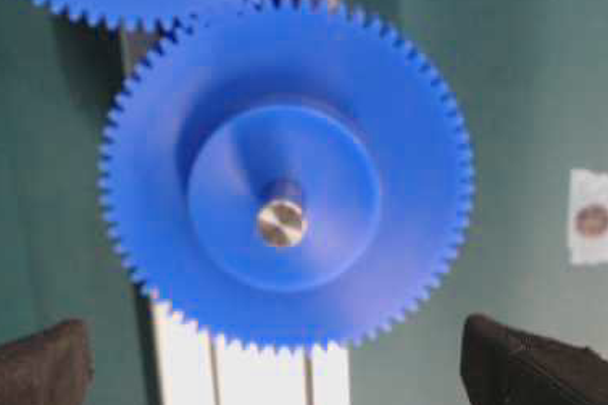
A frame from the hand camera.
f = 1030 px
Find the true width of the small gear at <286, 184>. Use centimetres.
10.1 cm.
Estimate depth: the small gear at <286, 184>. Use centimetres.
26.3 cm.
